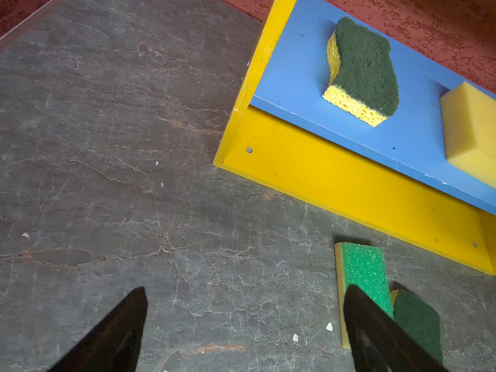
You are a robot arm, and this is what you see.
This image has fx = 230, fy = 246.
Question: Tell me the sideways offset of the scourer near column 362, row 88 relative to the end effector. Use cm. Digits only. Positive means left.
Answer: -11.4

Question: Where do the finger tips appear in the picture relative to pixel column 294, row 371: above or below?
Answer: Above

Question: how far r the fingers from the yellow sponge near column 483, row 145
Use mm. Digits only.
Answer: 281

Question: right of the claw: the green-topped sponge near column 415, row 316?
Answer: Yes

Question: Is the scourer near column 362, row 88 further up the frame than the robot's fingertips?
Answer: Yes

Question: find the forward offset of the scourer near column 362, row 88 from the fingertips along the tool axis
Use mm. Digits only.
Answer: 165

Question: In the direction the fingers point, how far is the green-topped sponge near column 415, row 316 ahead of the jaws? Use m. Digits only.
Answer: 0.122

